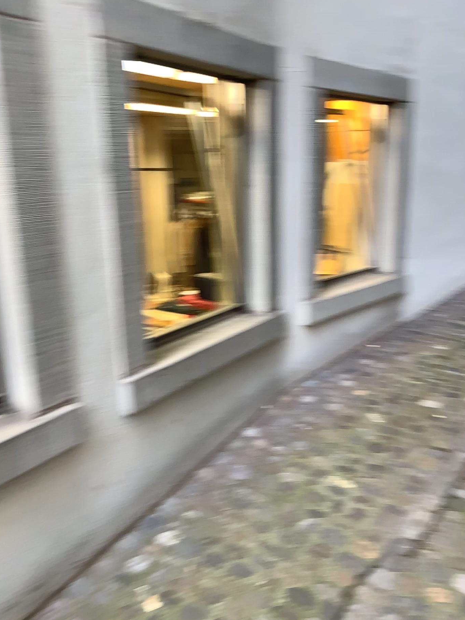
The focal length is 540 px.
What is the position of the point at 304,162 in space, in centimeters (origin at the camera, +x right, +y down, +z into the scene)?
(42, -85, 315)

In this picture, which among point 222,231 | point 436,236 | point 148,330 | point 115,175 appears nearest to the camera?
point 115,175

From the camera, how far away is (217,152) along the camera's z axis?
2.72 meters

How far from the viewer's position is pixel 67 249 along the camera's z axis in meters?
1.79

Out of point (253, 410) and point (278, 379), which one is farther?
point (278, 379)

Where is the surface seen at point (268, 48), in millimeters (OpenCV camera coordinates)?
(181, -1316, 2726)

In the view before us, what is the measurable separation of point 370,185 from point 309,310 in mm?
1100

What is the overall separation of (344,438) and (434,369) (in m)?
0.94

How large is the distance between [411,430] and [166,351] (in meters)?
1.25

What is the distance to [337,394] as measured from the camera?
3.04 m

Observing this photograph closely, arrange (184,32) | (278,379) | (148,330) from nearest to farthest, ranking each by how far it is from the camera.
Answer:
(184,32), (148,330), (278,379)

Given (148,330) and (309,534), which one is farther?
(148,330)

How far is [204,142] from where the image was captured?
2781mm

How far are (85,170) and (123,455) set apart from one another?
1094 mm

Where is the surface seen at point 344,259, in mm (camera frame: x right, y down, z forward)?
(831, -371, 4015)

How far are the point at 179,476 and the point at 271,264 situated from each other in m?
1.25

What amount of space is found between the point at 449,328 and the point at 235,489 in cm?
229

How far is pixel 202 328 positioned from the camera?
266 cm

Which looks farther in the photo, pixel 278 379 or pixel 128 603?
pixel 278 379

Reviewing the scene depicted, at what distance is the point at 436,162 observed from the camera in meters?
4.45

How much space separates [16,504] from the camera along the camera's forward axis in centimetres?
172

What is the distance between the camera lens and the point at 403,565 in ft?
6.08

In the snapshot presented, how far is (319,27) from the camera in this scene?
9.98 ft
